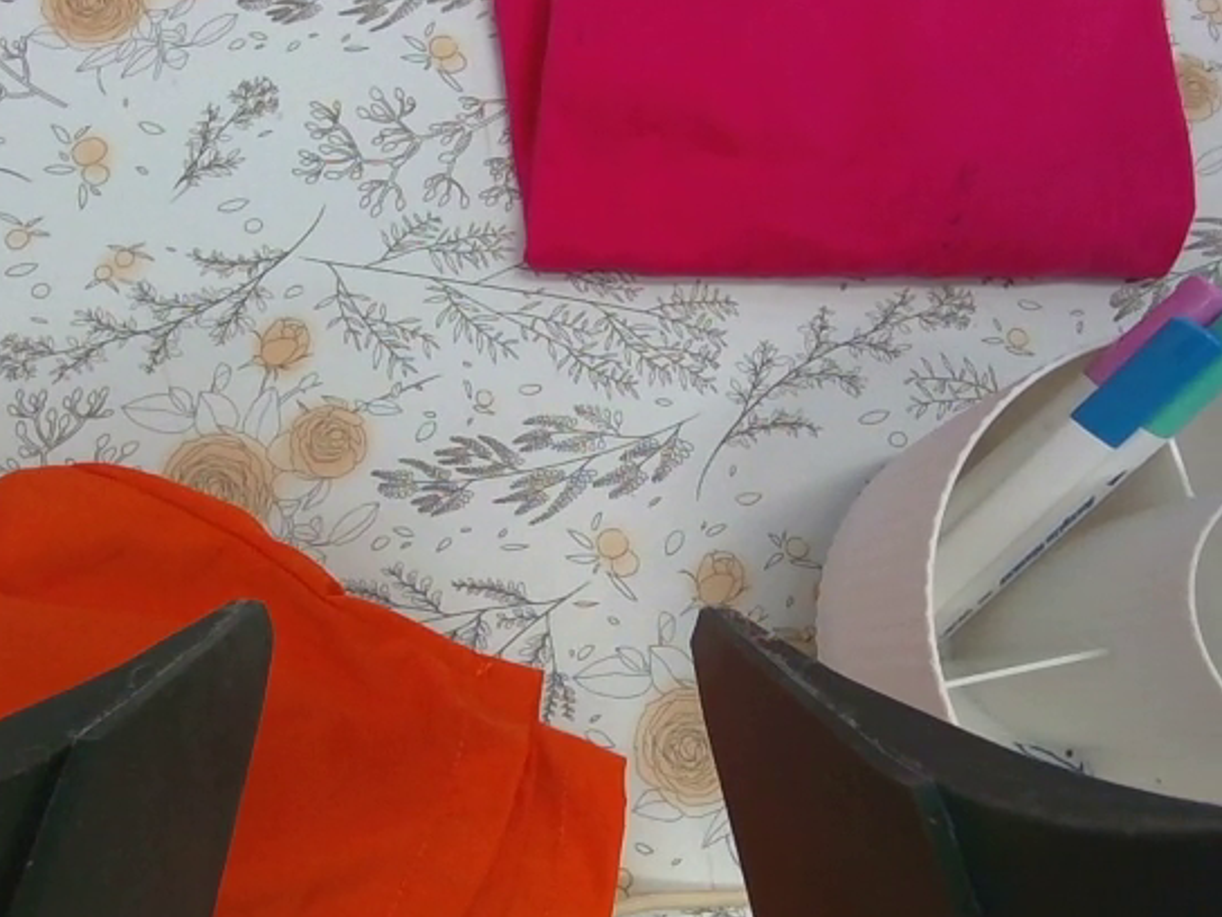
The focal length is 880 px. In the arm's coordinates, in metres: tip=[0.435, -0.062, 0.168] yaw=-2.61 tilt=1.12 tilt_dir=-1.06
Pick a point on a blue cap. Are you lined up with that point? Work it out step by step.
Blue cap: pixel (1187, 347)
Where the gripper would land if lowered straight down: (467, 674)
Offset right in the picture ≈ 0.158 m
Offset up in the picture ≈ 0.066 m
Picture right, in the arm's axes = (cos(yaw), sin(yaw)) = (cos(-2.61), sin(-2.61)) = (-0.862, -0.507)
Picture up, in the arm's axes = (-sin(yaw), cos(yaw)) = (0.507, -0.862)
Move = offset right × picture right + offset up × picture up = 0.158 × (-0.862, -0.507) + 0.066 × (0.507, -0.862) = (-0.103, -0.137) m
Goal = tip + move = (0.435, -0.062) + (-0.103, -0.137) = (0.332, -0.199) m
Length of the move = √((-0.103)² + (-0.137)²) = 0.171 m
Lined up (within 0.02 m)? 0.171 ≥ 0.02, so no
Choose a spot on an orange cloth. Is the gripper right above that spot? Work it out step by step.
Orange cloth: pixel (418, 891)
Where the gripper would land if lowered straight down: (467, 674)
Offset right in the picture ≈ -0.013 m
Offset up in the picture ≈ -0.060 m
Picture right, in the arm's axes = (cos(yaw), sin(yaw)) = (cos(-2.61), sin(-2.61)) = (-0.862, -0.507)
Picture up, in the arm's axes = (-sin(yaw), cos(yaw)) = (0.507, -0.862)
Move = offset right × picture right + offset up × picture up = -0.013 × (-0.862, -0.507) + (-0.060) × (0.507, -0.862) = (-0.019, 0.058) m
Goal = tip + move = (0.435, -0.062) + (-0.019, 0.058) = (0.416, -0.004) m
Length of the move = √((-0.019)² + 0.058²) = 0.061 m
Lined up (within 0.02 m)? 0.061 ≥ 0.02, so no
